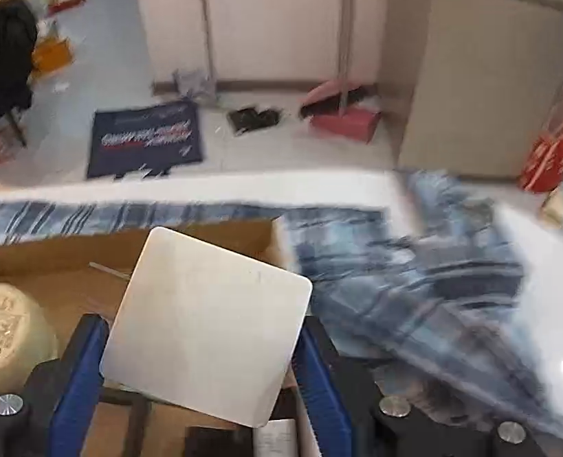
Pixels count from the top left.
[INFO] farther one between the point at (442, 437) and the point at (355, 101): point at (355, 101)
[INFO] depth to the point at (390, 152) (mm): 1527
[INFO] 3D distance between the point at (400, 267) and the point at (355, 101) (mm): 1449
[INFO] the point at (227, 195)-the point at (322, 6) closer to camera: point at (227, 195)
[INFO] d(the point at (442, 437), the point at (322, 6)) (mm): 1604
